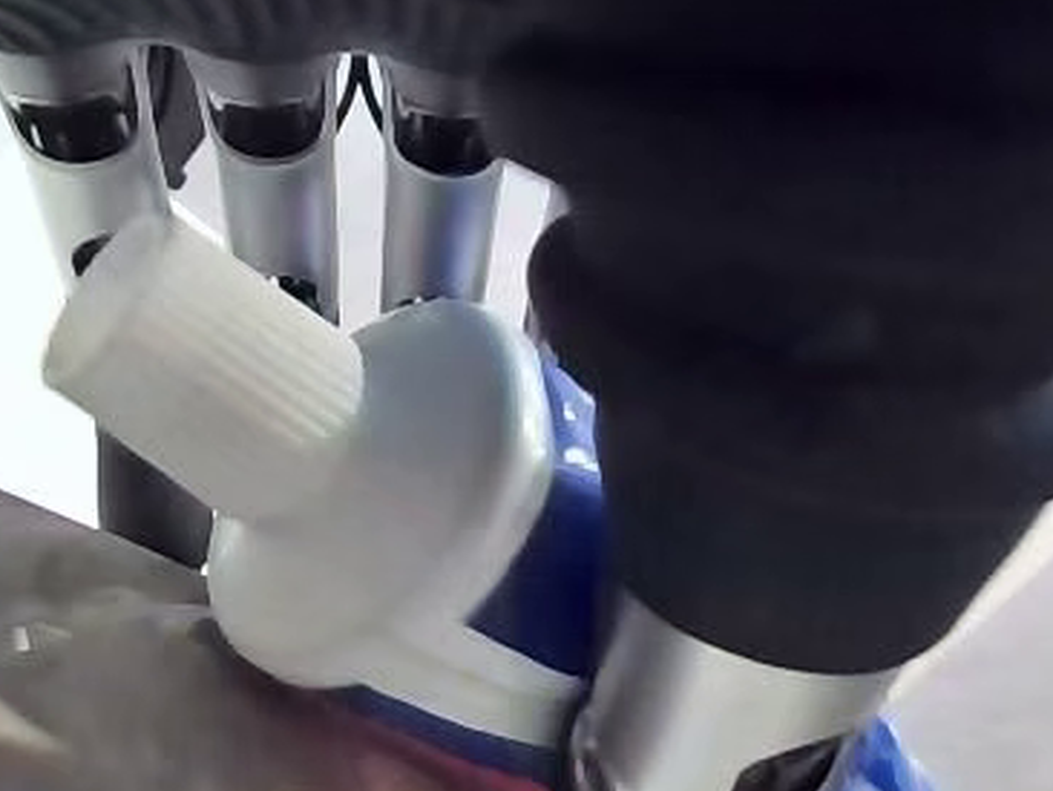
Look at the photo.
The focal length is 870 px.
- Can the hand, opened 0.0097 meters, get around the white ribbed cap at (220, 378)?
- no
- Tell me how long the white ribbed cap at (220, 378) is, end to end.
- about 0.031 meters
